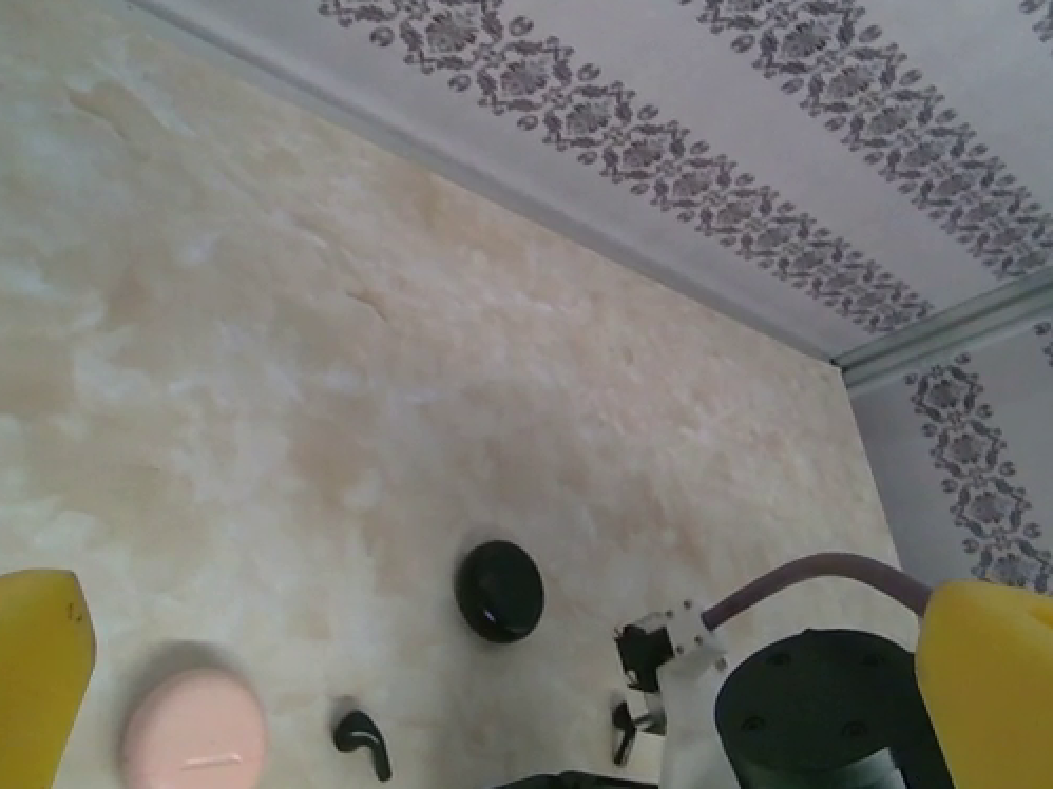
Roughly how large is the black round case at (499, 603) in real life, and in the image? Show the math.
True span ≈ 4.7 cm
Edges: (499, 541), (499, 642)
Span in pixels = 642 - 541 = 101 px
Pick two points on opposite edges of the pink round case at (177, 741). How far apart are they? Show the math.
True span ≈ 4.8 cm
Edges: (123, 741), (264, 741)
Span in pixels = 264 - 123 = 141 px
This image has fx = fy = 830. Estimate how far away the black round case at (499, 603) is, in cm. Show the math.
Depth = focal length · true span / span in pixels = 830 · 4.7 / 101 = 38.6 cm
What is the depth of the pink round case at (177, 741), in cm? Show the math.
Depth = focal length · true span / span in pixels = 830 · 4.8 / 141 = 28.3 cm
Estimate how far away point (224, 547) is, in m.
0.336
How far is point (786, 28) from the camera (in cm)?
51.0
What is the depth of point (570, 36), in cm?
50.1
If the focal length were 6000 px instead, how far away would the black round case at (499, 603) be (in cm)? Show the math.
Depth = focal length · true span / span in pixels = 6000 · 4.7 / 101 = 279.2 cm
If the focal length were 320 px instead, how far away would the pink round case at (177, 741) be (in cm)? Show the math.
Depth = focal length · true span / span in pixels = 320 · 4.8 / 141 = 10.9 cm
